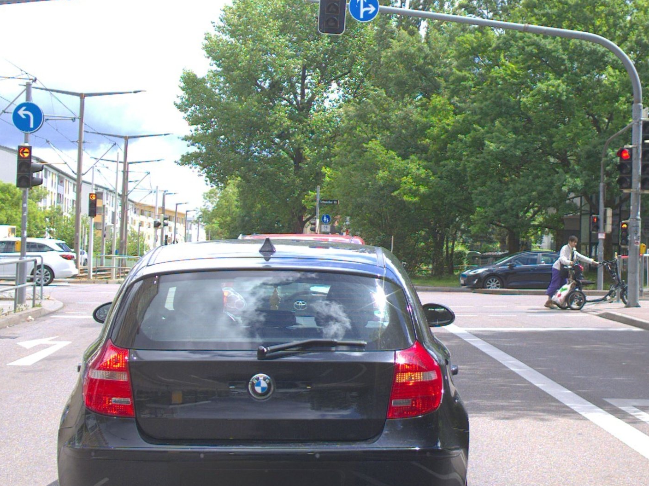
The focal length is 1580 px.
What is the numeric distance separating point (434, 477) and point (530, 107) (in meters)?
54.8

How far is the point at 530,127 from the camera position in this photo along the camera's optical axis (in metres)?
58.7

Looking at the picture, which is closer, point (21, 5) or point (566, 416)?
point (566, 416)

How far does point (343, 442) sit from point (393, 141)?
198 feet

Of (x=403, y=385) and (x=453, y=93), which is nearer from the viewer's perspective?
(x=403, y=385)

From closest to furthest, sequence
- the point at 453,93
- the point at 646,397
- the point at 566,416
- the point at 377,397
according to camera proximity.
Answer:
the point at 377,397 → the point at 566,416 → the point at 646,397 → the point at 453,93

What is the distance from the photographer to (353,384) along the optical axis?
19.9 ft

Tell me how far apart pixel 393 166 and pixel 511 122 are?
46.1 feet

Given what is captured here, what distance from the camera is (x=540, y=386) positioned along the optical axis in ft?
51.1

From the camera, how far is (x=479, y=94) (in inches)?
2862

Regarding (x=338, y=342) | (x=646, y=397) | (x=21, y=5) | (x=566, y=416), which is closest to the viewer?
(x=338, y=342)

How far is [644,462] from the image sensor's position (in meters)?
10.4

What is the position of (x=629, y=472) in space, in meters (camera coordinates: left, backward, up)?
(-1.92, -9.94, -1.44)

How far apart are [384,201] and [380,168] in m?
3.23

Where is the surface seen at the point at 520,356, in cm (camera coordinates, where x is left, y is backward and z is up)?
(-239, -1922, -137)

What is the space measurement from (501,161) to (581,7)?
657 cm

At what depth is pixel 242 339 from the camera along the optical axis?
7438 mm

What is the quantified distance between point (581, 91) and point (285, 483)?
53.2 meters

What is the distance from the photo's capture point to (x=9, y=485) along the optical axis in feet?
29.9

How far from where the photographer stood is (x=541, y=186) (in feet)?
188

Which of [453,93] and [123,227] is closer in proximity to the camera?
[123,227]

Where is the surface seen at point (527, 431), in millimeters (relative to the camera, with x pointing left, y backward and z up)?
(-1527, -11894, -1410)

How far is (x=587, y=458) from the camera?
34.5 ft
